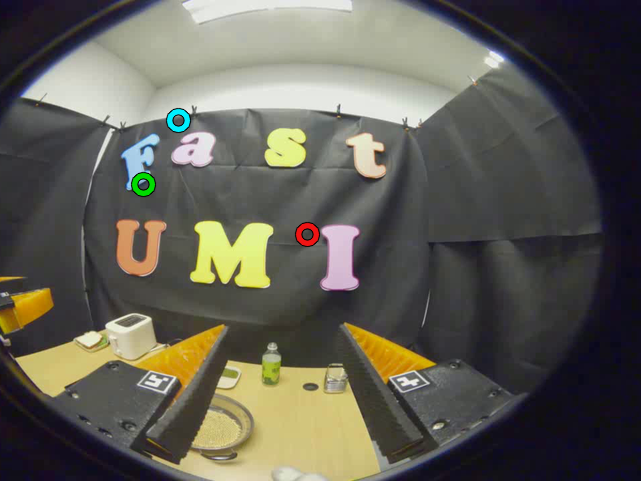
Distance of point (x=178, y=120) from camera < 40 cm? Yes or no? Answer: No
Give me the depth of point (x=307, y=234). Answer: 89.9 cm
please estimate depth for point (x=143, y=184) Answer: 72.6 cm
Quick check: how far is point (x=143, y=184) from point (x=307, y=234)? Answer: 83.6 cm
